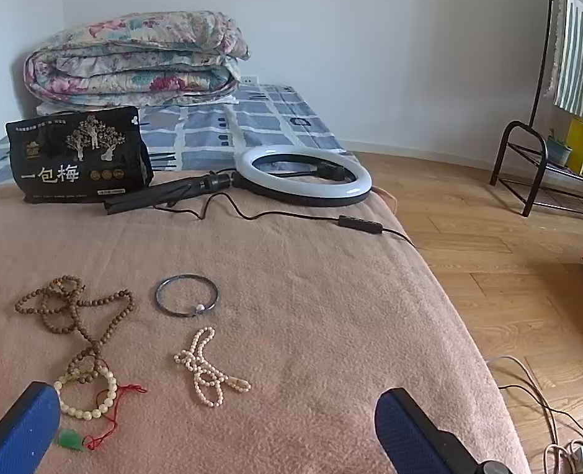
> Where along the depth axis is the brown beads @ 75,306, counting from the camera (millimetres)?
351 millimetres
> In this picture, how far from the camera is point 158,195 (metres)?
0.562 metres
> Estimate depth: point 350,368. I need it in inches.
13.8 inches
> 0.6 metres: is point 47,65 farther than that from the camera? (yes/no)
yes
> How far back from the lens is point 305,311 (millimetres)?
407 millimetres
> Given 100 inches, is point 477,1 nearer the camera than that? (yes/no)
yes
